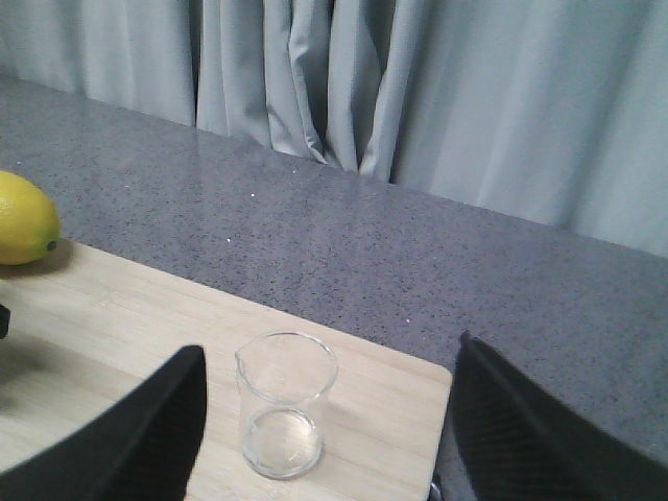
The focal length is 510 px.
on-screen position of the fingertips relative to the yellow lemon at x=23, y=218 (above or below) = below
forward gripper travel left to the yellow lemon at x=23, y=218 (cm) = 24.2
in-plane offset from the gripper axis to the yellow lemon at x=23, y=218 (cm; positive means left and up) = (21.4, -4.0)
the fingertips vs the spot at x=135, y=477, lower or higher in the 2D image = higher
